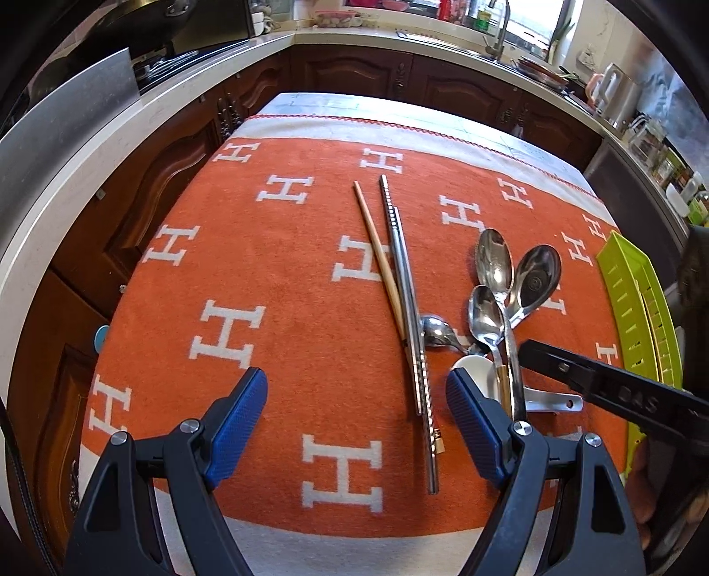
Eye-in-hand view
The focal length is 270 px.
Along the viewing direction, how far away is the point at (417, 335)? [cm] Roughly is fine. 17 centimeters.
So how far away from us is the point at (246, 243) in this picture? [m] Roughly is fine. 0.20 meters from the camera.
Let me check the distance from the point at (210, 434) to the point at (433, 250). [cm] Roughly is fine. ~20 centimeters
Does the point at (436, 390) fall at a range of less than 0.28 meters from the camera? yep
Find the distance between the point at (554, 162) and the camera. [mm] 386 millimeters from the camera.
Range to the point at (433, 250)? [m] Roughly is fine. Its depth is about 0.22 meters.
